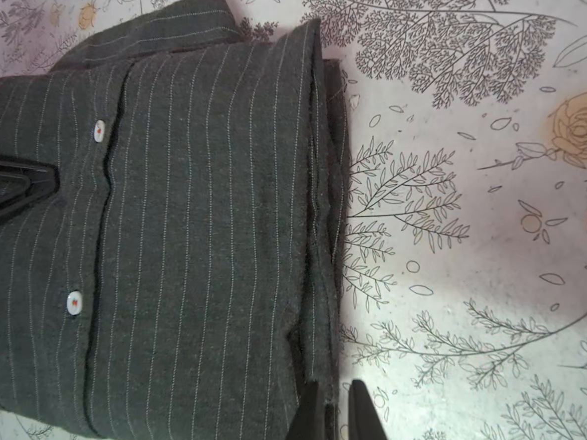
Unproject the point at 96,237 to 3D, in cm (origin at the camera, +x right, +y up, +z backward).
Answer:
(-10.8, -0.9, -20.3)

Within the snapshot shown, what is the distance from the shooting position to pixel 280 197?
16.6 cm

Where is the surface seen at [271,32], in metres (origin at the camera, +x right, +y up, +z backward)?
(-0.012, 0.108, -0.208)

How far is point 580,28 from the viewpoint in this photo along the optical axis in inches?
5.06

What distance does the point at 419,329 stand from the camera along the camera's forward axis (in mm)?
161

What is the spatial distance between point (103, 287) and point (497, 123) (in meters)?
0.221

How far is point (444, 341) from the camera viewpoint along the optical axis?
0.511ft

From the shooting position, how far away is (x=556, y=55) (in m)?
0.133

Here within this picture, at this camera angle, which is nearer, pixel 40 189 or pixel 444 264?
pixel 444 264

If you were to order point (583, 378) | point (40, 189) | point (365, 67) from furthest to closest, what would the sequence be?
point (40, 189), point (365, 67), point (583, 378)

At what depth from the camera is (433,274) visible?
0.519 ft

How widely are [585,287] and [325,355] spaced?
0.392ft

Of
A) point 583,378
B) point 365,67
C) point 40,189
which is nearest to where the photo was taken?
point 583,378

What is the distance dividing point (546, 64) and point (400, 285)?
4.60 inches

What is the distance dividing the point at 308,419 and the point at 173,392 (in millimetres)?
132

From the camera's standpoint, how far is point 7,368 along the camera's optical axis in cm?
22.8

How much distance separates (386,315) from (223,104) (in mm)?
131

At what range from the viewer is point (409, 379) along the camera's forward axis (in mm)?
164

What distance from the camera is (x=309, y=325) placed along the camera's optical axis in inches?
6.68

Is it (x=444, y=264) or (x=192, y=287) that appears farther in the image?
(x=192, y=287)

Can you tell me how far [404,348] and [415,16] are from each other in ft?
0.523

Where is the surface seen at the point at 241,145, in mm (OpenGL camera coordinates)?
(-25, 35, -172)

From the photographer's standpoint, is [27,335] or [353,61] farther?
[27,335]
